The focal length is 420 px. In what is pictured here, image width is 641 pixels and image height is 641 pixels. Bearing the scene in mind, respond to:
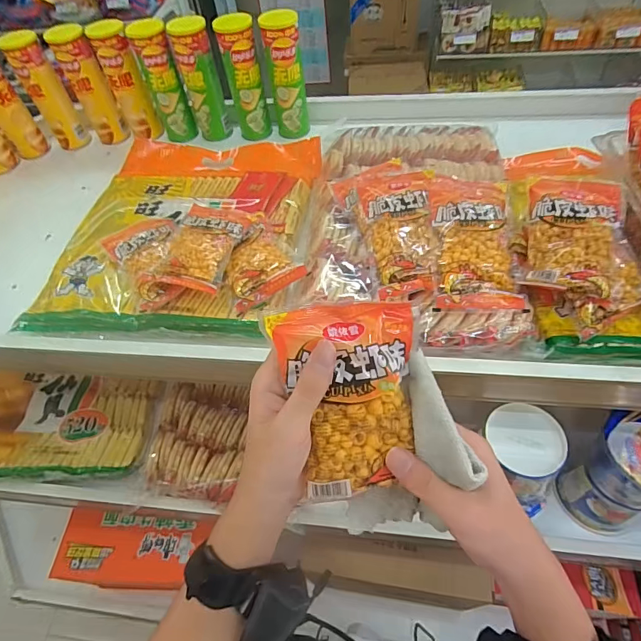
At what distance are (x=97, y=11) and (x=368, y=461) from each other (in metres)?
2.440

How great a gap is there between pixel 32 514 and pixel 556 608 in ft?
4.202

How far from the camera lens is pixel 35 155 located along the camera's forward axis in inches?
36.98

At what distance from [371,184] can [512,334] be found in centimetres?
25.9

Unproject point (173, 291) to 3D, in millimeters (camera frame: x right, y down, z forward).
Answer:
(-205, -41, 594)

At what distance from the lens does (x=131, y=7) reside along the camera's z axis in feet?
6.293

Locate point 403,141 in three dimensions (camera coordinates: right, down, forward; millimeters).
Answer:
(141, -304, 723)

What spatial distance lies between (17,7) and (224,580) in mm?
2604

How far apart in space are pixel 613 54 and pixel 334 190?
244.2cm

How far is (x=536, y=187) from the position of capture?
532 millimetres

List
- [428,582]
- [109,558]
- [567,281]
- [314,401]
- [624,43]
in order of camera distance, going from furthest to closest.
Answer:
[624,43] → [109,558] → [428,582] → [567,281] → [314,401]

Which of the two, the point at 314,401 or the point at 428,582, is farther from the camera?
the point at 428,582

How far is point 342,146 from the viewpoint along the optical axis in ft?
2.421

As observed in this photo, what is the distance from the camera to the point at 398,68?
220.9cm

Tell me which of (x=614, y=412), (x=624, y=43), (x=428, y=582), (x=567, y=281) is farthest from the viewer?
(x=624, y=43)

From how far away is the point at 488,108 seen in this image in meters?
0.917

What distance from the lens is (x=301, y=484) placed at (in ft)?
1.040

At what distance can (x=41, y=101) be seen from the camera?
0.858 m

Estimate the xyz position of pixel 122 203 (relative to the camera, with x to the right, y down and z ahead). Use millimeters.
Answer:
(-340, -200, 735)

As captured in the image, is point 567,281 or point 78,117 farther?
point 78,117

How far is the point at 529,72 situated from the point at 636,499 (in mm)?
2422

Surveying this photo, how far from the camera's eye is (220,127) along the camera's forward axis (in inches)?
35.09

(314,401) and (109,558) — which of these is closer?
(314,401)
